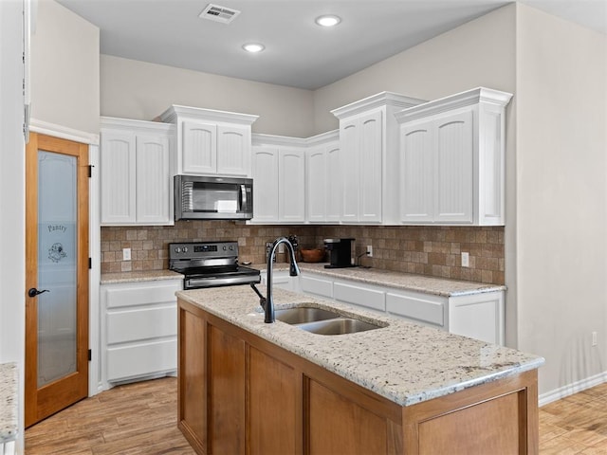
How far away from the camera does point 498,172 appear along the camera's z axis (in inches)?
139

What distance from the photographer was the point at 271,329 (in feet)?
6.70

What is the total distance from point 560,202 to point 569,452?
1860mm

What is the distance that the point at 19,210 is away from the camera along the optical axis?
1.53 metres

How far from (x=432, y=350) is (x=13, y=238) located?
1474 millimetres

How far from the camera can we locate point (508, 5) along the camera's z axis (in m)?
3.55

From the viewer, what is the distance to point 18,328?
59.2 inches

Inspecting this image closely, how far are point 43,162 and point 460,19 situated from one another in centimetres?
341

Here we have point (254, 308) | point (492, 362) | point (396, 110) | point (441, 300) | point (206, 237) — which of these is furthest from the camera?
point (206, 237)

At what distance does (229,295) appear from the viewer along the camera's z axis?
292cm

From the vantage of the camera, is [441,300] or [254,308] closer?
[254,308]

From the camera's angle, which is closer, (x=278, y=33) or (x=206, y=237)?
(x=278, y=33)

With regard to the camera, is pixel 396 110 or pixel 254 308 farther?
pixel 396 110

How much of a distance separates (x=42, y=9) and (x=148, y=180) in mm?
1567

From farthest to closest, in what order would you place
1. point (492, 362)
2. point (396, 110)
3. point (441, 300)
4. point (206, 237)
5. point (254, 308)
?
point (206, 237) > point (396, 110) > point (441, 300) > point (254, 308) > point (492, 362)

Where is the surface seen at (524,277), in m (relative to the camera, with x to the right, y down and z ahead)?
(1.64, 0.37, 3.52)

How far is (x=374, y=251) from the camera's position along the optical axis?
4.96 metres

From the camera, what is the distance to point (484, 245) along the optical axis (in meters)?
3.75

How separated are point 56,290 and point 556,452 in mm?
3562

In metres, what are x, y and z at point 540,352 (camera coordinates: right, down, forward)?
(1.80, 0.95, 3.60)

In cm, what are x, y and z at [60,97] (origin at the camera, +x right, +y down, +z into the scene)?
(-182, -97, 354)

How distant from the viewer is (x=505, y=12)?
3.59 m

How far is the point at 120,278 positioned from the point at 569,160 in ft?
12.7
